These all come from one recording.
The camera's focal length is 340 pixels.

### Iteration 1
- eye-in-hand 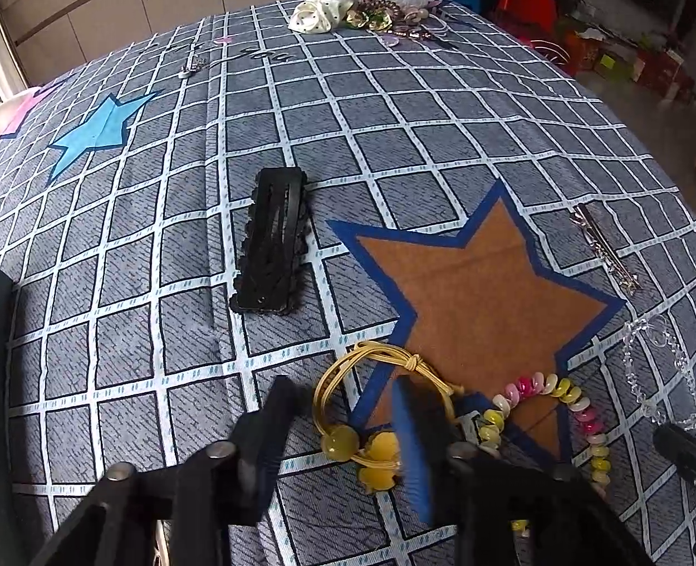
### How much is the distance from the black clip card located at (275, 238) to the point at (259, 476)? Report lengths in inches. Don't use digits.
four inches

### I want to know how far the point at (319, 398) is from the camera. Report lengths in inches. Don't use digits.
five inches


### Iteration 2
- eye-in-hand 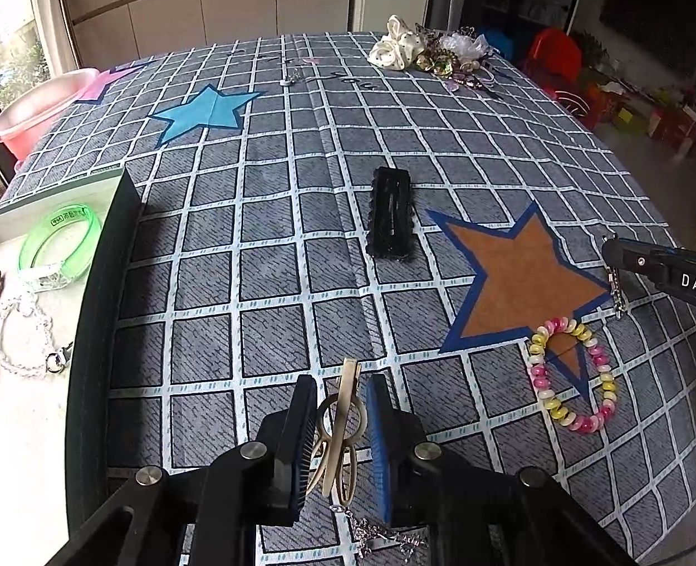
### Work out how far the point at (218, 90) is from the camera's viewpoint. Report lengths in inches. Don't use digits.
thirteen inches

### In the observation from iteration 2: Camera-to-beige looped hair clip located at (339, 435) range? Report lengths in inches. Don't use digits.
five inches

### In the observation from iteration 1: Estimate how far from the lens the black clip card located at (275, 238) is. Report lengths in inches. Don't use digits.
six inches

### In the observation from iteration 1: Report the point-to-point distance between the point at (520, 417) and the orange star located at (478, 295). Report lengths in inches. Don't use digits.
two inches

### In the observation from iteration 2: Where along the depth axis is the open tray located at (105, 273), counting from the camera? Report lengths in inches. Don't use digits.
six inches

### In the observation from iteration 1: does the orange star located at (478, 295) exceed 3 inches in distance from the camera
yes

